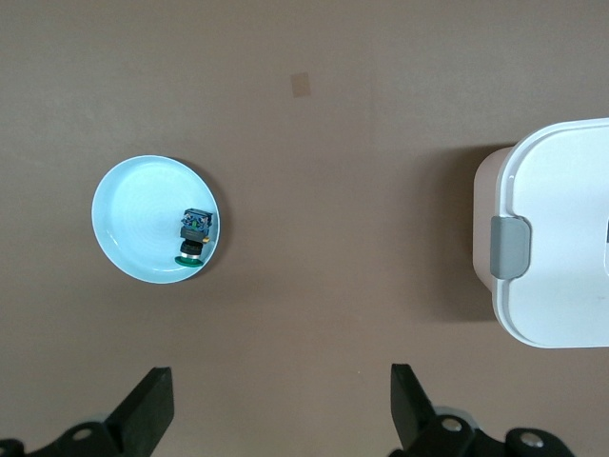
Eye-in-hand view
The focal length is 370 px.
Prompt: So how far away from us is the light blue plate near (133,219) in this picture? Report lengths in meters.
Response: It's about 0.539 m away.

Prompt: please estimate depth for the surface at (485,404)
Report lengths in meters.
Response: It's roughly 0.572 m from the lens.

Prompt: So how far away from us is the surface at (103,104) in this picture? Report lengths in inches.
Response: The depth is 20.0 in.

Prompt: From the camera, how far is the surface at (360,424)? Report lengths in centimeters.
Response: Depth: 59.0 cm.

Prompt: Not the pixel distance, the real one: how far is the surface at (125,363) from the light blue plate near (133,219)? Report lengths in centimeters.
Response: roughly 23.8 cm

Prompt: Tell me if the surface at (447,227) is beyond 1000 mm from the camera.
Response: no

